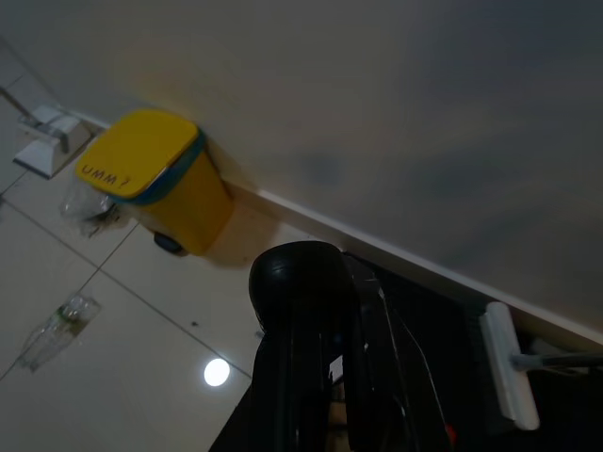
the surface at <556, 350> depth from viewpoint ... 24.2 inches
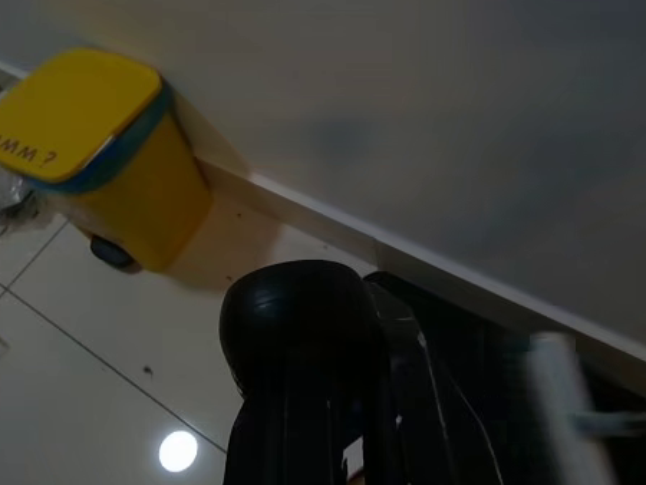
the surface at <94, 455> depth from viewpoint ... 31.4 inches
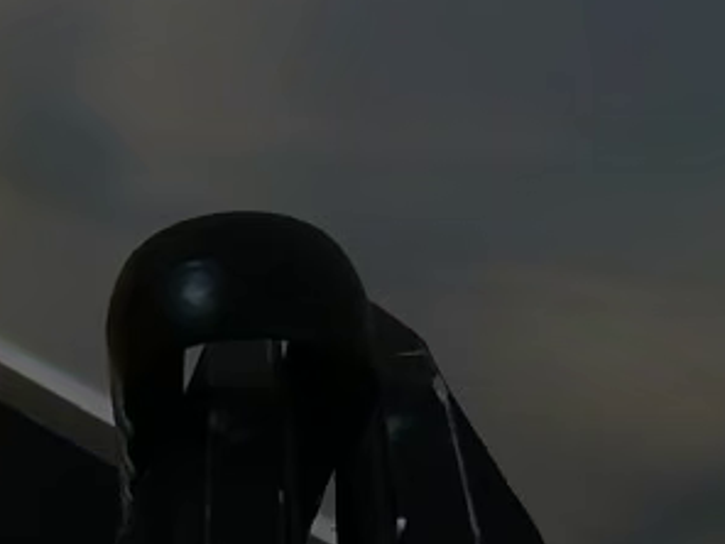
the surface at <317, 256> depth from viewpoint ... 3.3 inches
